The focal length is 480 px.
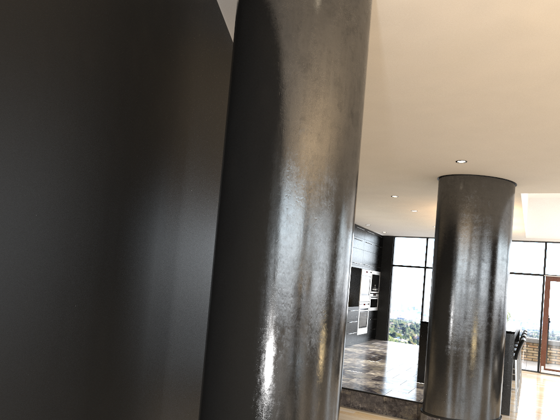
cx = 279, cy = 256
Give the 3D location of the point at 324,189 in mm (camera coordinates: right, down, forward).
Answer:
(159, -238, 1723)

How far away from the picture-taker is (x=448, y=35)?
234 centimetres

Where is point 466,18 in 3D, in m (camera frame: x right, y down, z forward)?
(0.84, -1.07, 2.17)

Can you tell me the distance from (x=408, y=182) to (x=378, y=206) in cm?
187

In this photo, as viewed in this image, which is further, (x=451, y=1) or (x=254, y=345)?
(x=451, y=1)

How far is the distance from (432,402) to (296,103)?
4176 mm

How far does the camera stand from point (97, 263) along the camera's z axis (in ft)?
4.14

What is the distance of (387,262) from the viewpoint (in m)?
11.6

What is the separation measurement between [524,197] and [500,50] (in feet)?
17.1

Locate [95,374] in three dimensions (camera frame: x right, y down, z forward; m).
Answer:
(-0.50, 0.32, 1.30)

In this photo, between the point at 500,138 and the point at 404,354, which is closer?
the point at 500,138

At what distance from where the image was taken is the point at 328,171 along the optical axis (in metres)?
1.73

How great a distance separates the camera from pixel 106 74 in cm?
123

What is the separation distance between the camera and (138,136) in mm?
1457

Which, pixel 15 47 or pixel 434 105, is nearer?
pixel 15 47

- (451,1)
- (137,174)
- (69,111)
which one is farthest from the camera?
(451,1)

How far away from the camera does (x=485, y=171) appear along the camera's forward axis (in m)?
4.83

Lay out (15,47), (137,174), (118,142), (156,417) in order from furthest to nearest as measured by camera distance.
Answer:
(156,417) → (137,174) → (118,142) → (15,47)

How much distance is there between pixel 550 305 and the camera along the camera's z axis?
997 centimetres

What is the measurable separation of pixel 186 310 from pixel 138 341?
54 centimetres

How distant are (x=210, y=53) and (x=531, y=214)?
9353 millimetres

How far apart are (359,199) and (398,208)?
31.8 inches

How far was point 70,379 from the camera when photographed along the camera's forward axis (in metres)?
1.17
